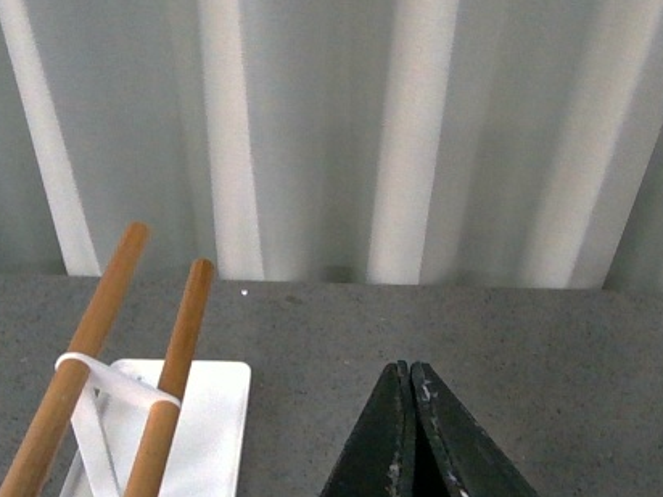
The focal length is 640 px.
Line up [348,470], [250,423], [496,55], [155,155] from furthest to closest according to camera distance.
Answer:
1. [155,155]
2. [496,55]
3. [250,423]
4. [348,470]

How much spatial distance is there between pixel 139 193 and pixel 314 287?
0.180 meters

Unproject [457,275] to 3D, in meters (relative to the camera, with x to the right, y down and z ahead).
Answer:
(0.126, 0.027, 0.637)

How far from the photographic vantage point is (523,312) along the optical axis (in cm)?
58.0

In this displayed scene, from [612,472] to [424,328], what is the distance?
18.4cm

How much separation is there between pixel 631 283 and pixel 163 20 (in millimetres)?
518

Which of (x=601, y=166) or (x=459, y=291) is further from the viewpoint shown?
(x=459, y=291)

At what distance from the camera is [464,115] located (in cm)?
51.6

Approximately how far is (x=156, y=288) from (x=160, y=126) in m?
0.148

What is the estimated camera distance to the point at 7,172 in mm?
587

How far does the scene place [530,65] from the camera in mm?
519

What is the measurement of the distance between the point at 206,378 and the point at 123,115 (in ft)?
0.745

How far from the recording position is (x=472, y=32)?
47.5cm

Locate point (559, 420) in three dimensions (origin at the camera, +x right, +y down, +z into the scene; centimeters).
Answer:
(16.9, 12.8, 47.2)

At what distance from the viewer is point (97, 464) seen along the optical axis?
0.358 metres

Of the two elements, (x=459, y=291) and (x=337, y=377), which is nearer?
(x=337, y=377)

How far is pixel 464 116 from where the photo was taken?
0.517 m

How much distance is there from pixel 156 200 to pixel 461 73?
296 mm

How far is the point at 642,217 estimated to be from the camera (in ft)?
2.012

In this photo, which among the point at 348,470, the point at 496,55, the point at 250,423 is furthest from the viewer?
the point at 496,55

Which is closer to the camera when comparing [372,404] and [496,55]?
[372,404]

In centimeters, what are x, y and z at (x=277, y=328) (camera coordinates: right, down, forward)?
(-4.6, 6.9, 54.8)

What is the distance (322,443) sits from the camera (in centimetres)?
44.6
